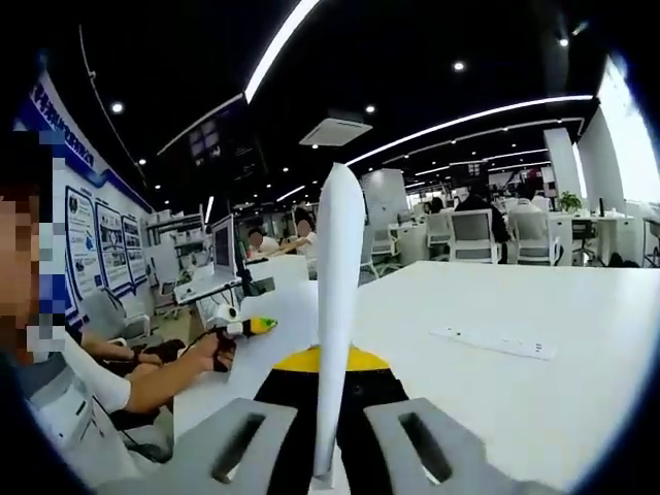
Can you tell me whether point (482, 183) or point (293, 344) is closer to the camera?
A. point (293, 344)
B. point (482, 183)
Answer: A.
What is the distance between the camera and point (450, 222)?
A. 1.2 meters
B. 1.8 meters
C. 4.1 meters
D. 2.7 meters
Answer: B.
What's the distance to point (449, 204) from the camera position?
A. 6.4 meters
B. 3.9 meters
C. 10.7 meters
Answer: B.
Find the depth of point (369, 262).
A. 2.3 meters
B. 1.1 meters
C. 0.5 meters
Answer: A.
